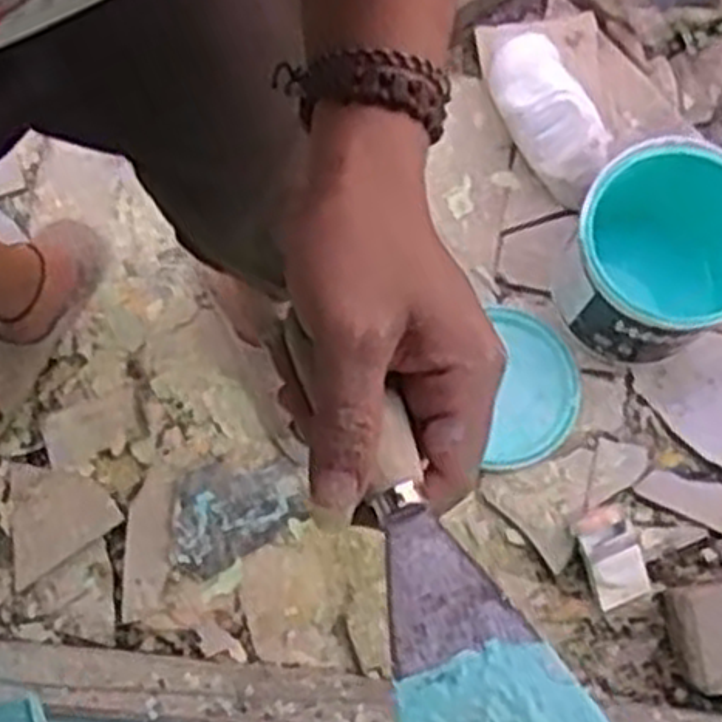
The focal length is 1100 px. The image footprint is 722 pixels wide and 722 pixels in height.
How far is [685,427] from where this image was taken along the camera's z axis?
1.203 metres

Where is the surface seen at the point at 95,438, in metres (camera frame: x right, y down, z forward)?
(-0.289, 0.084, 1.181)

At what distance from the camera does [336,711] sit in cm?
109.9

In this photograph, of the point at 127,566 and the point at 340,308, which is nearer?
the point at 340,308

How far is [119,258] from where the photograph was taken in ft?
3.998

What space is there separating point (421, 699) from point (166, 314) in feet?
3.030

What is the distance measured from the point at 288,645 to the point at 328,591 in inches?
2.75

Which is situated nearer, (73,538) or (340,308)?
(340,308)

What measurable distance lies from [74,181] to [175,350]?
233mm

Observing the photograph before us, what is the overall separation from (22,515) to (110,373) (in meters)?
0.180

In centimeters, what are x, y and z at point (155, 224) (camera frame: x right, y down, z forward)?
(-23.3, -15.4, 123.8)

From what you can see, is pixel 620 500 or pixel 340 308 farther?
pixel 620 500

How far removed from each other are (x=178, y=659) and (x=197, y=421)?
0.819 feet

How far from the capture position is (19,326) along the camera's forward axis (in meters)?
1.122

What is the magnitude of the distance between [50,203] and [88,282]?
109 millimetres

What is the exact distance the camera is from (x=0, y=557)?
1146mm

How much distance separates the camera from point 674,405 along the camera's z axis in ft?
3.963

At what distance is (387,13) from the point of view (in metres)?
0.370

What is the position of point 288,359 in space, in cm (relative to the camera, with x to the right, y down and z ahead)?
(-2.6, -0.1, 38.4)

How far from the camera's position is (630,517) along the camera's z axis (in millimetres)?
1174

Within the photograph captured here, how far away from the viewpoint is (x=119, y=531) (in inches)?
45.75
